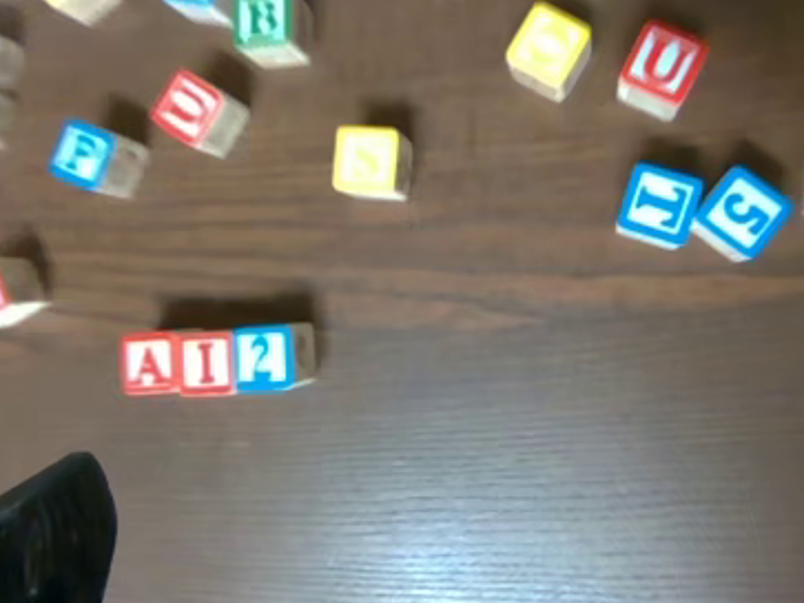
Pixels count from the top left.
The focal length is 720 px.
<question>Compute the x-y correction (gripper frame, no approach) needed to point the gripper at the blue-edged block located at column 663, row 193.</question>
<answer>It's 8.9 centimeters to the right and 4.3 centimeters down.</answer>
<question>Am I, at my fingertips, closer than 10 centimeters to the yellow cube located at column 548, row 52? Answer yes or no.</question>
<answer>No.</answer>
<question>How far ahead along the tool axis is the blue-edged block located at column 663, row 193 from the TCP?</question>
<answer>Around 22.2 centimeters forward.</answer>
